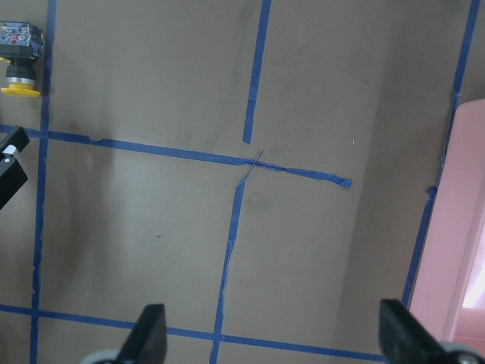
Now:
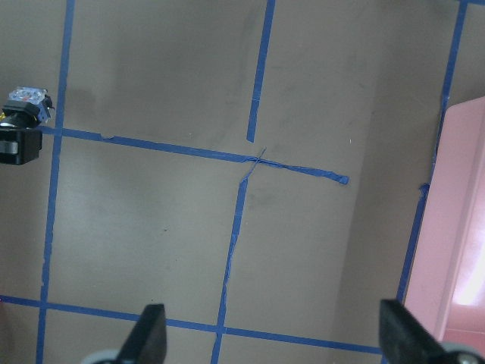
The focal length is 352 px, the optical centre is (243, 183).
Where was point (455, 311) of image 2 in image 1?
[462, 318]
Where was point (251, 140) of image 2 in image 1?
[248, 142]
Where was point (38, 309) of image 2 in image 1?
[30, 316]
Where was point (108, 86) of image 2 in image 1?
[95, 86]
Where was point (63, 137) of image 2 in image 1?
[49, 140]
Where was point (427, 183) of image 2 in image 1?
[434, 186]
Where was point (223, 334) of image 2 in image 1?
[221, 342]
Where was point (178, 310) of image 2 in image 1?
[174, 318]
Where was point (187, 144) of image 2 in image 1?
[180, 146]
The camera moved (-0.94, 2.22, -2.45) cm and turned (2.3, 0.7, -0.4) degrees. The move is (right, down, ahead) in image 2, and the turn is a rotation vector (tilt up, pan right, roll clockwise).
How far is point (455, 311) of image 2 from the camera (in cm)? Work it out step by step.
Match in image 1: (462, 318)
Lens distortion: small
Without the rotation = (462, 318) rotated by (-2.3, -0.7, 0.4) degrees = (459, 335)
Shift in y = 335 − 311 = 24 px
Pixels from centre = 335 − 183 = 152 px
Depth = (focal length × move down − pixels from centre × move ahead) ÷ shift = (352 × 2.22 − 152 × (-2.45)) ÷ 24 = (781.44 − (-372.4)) ÷ 24 = 1153.84 ÷ 24 = 48.1 cm
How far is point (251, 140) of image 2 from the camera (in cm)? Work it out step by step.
Match in image 1: (248, 142)
Lens distortion: small
Without the rotation = (248, 142) rotated by (-2.3, -0.7, 0.4) degrees = (244, 156)
Shift in y = 156 − 140 = 16 px
Pixels from centre = 156 − 183 = -27 px
Depth = (focal length × move down − pixels from centre × move ahead) ÷ shift = (352 × 2.22 − (-27) × (-2.45)) ÷ 16 = (781.44 − 66.15) ÷ 16 = 715.29 ÷ 16 = 44.7 cm
